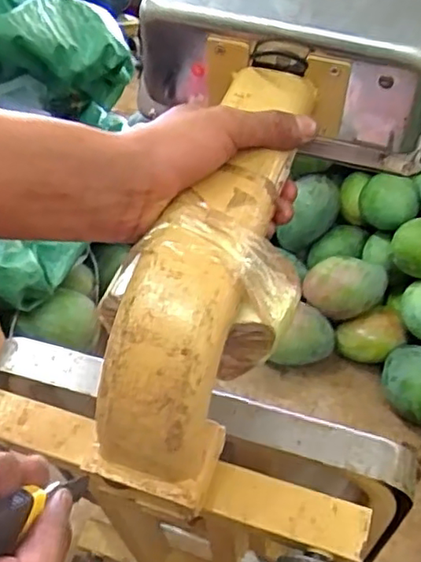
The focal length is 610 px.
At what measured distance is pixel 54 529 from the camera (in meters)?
0.30

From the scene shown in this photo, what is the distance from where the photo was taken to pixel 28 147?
29.8 cm

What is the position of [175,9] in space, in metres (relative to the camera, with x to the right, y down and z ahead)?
(-0.024, -0.188, 0.411)

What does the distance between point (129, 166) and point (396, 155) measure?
0.23 m

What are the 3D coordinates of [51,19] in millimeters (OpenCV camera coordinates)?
(-258, -425, 971)

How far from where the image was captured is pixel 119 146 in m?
0.32

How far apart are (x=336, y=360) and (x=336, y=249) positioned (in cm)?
20.0

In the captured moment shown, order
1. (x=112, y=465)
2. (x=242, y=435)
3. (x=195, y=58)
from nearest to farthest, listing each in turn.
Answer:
1. (x=112, y=465)
2. (x=242, y=435)
3. (x=195, y=58)

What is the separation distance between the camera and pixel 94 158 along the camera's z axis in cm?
31.4

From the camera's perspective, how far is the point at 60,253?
0.86 metres

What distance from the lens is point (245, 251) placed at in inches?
12.84

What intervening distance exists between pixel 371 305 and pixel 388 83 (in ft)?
2.06

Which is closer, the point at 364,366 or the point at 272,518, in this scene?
the point at 272,518

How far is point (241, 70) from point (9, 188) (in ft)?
0.65

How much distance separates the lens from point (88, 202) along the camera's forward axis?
12.56 inches

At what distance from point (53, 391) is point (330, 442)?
183 mm

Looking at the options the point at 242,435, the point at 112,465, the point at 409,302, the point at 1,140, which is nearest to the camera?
the point at 1,140

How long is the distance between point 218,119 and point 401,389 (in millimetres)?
602

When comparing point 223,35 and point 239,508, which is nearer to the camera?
point 239,508

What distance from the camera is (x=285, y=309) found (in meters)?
0.32

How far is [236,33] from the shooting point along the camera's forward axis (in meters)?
0.40

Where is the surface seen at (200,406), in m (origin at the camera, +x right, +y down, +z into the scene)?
(-0.005, 0.063, 0.307)

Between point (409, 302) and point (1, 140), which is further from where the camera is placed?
point (409, 302)
